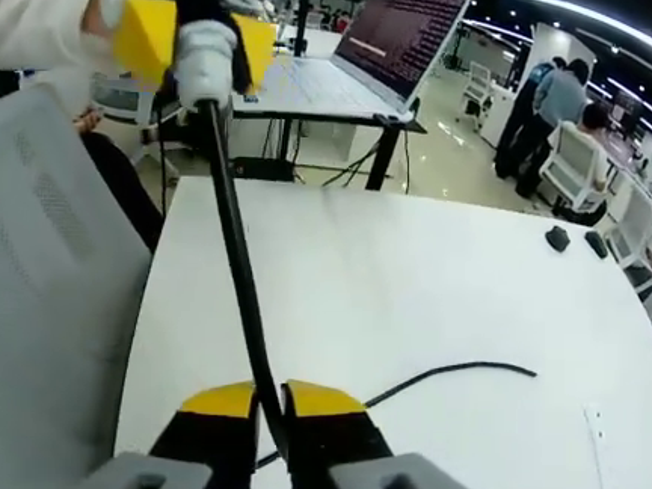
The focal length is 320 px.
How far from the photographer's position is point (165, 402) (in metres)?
0.222

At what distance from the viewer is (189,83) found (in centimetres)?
8.3

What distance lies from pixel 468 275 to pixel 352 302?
0.207 metres

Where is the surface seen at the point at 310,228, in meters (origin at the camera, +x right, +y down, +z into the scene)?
(-0.022, -0.022, 0.438)

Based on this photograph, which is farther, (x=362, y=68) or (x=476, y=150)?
(x=476, y=150)

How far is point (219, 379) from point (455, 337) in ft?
0.889

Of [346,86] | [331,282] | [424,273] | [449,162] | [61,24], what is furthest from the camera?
[449,162]

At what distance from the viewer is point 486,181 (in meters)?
2.801

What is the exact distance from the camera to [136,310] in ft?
0.951

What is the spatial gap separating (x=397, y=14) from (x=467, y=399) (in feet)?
1.954

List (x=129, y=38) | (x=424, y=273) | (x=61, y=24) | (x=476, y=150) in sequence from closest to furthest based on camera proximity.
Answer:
(x=129, y=38), (x=61, y=24), (x=424, y=273), (x=476, y=150)

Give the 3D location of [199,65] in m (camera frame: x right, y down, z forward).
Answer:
(-0.037, -0.056, 0.081)

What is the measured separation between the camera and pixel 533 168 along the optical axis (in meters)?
2.607

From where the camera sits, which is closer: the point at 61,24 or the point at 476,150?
the point at 61,24

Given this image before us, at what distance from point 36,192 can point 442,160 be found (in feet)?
10.265

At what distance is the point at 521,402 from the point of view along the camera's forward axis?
0.301 meters

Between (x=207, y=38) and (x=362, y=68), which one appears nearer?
(x=207, y=38)

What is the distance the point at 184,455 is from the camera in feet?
0.194

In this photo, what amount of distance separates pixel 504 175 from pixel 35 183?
361.9 centimetres

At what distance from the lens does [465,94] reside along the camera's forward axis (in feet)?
13.137

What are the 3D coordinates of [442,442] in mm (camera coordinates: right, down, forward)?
(122, 191, 253)

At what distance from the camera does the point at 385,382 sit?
29.3 centimetres

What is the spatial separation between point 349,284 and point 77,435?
0.329 meters
